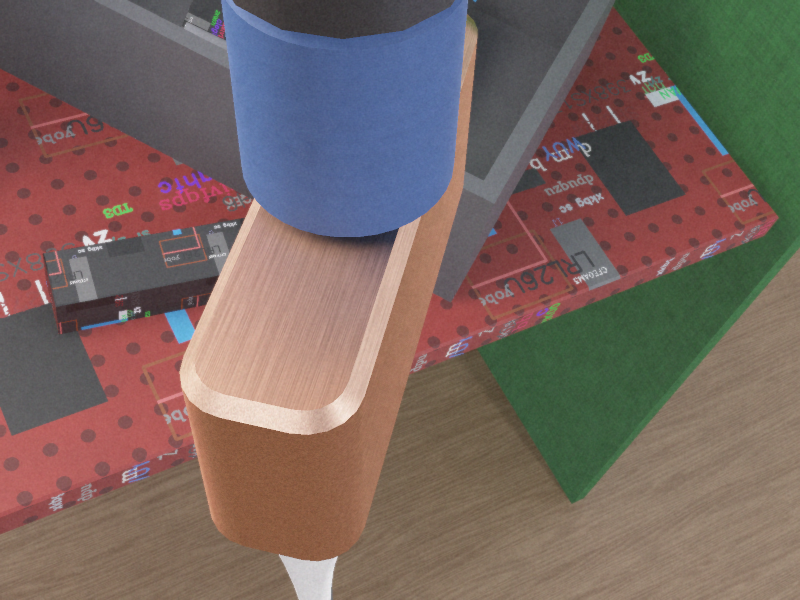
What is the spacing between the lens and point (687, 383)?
1.605 meters

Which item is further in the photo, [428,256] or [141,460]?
[141,460]

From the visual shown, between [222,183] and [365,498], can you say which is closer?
[365,498]

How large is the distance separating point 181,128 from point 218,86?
6.6cm

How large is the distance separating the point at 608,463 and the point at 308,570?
111.0cm

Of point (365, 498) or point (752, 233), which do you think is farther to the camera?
point (752, 233)

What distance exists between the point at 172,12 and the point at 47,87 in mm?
129

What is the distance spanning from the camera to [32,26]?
79.5cm

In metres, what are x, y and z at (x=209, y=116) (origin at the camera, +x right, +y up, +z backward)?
(-0.132, 0.127, -0.782)

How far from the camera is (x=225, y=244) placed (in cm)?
76.3

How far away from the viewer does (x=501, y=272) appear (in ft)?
2.760

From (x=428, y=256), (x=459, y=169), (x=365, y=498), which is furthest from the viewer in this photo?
(x=459, y=169)

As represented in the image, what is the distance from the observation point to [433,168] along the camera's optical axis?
0.748ft

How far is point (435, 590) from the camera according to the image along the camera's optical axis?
137.1 cm

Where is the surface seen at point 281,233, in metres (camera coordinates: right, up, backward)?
(-0.025, 0.014, -0.236)

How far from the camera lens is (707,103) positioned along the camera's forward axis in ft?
3.316

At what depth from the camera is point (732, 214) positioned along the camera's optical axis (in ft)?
3.011

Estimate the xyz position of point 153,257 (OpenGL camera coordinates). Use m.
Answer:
(-0.163, 0.028, -0.746)

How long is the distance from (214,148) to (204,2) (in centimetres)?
10.8

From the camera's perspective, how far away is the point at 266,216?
239 millimetres

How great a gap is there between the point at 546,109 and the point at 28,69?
383mm

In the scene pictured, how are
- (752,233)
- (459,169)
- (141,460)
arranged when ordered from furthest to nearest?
(752,233) > (141,460) > (459,169)

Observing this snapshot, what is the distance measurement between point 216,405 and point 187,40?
57.3cm
